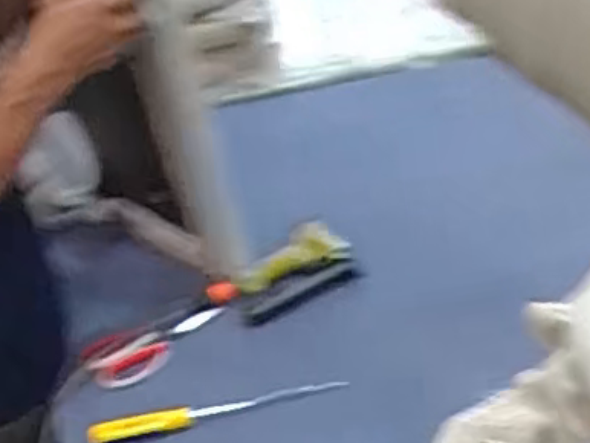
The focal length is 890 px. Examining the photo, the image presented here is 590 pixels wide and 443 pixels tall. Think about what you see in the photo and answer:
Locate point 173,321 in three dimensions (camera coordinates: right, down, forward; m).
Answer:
(-0.168, 0.140, 1.244)

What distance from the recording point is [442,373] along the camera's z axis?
1079 mm

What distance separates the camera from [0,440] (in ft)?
3.69

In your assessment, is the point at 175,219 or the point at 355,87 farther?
the point at 355,87

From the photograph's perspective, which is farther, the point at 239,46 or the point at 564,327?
the point at 239,46

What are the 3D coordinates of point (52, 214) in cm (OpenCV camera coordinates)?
(-40.3, -1.0, 152.4)

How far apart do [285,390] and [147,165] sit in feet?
1.44

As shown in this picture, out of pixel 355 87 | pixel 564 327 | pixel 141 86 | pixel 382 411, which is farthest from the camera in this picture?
pixel 355 87

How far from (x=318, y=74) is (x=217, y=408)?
1091 mm

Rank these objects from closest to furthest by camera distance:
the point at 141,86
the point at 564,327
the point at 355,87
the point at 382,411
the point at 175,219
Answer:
the point at 564,327 < the point at 382,411 < the point at 141,86 < the point at 175,219 < the point at 355,87

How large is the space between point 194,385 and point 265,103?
1.00 metres

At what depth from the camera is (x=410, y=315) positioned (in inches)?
44.19

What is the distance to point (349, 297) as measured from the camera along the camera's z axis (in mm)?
1223

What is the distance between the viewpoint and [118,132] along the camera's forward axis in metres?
1.34

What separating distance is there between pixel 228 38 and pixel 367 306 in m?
1.05

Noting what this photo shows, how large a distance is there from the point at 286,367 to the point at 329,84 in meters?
0.95

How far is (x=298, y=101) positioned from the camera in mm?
1981

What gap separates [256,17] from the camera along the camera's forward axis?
2.03 metres

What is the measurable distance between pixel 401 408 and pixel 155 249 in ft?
1.78

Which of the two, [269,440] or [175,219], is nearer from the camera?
[269,440]

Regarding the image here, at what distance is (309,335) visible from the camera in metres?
1.17

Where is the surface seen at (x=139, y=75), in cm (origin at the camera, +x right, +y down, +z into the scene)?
(-20.2, -19.0, 119.7)

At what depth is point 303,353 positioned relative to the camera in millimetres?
1142
